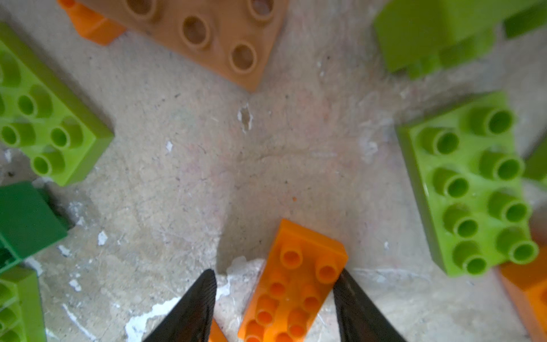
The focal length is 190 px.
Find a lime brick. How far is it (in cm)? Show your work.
Location: (464, 164)
Edge pixels: (452, 109), (494, 265)
Span in pixels = sqrt((494 - 452)^2 + (265 - 109)^2) = 162 px
Real span ≈ 6.4 cm
Distance from the camera = focal length * real span / span in pixels = 190 * 6.4 / 162 = 7.5 cm
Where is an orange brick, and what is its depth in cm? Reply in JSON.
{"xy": [306, 258], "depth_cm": 8.4}
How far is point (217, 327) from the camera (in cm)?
10.6
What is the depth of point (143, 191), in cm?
9.6
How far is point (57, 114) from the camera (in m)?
0.080
